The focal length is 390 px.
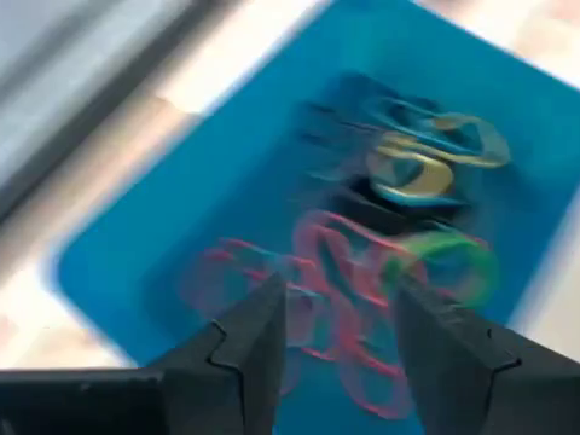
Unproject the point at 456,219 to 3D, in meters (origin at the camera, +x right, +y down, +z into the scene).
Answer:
(0.101, 0.001, 0.233)

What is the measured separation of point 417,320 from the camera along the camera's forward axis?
3.30 inches

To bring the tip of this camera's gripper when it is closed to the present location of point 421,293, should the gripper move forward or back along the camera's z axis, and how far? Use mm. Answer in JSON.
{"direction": "back", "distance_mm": 20}

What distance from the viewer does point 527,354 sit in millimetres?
61

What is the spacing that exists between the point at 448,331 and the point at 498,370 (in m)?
0.01

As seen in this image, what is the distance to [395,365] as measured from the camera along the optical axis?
216mm

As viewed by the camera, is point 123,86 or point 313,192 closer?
point 313,192

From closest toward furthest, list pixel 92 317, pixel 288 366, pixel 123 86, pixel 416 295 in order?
pixel 416 295 < pixel 92 317 < pixel 288 366 < pixel 123 86

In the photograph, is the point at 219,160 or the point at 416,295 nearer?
the point at 416,295

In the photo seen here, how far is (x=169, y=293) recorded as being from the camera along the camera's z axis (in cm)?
23.8

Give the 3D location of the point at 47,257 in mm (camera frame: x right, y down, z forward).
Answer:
(-152, 26, 249)

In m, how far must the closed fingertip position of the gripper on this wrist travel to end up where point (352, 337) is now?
0.12

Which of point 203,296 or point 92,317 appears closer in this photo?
point 92,317

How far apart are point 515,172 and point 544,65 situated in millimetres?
110

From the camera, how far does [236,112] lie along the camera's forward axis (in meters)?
0.23

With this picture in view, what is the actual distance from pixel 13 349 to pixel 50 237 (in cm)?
6.9

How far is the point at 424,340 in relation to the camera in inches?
3.15

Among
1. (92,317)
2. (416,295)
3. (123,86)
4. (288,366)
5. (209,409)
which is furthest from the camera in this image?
(123,86)

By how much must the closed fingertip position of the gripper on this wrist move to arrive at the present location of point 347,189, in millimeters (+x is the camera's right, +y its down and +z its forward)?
(19, -37, 118)

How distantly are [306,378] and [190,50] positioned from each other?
25.9 cm

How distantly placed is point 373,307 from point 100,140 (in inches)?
8.62

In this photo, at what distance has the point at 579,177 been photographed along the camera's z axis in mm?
212

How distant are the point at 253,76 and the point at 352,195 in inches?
3.48

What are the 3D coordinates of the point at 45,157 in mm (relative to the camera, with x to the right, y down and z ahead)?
(-162, -40, 263)

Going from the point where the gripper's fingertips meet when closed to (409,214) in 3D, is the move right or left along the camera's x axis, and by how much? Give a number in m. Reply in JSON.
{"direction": "right", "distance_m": 0.054}

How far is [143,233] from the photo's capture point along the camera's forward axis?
8.74 inches

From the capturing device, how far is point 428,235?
223mm
